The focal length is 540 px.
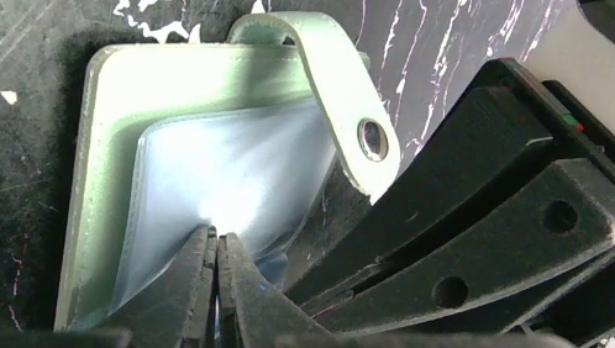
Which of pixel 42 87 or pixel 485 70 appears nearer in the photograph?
pixel 42 87

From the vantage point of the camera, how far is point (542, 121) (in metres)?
0.149

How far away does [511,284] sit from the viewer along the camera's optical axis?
0.456ft

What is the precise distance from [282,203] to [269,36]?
63mm

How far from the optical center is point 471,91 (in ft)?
0.501

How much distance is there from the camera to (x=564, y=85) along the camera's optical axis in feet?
0.519

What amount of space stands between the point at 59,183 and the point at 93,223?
0.041ft

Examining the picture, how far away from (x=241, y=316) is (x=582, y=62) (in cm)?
12.0

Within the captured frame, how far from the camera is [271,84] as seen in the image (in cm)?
14.0

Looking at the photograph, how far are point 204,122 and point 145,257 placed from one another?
3.6 cm

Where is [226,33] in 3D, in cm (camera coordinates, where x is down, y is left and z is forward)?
(-3.2, 1.8, 11.9)

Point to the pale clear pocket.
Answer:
(227, 172)

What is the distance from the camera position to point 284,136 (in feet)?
0.518

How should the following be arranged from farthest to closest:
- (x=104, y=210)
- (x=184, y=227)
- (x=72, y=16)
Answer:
(x=184, y=227) > (x=104, y=210) > (x=72, y=16)

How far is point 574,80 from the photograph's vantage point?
0.156 m

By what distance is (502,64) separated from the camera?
157mm

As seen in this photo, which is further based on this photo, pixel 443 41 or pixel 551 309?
pixel 443 41

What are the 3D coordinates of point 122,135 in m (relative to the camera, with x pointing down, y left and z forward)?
(-0.008, 0.037, 0.102)
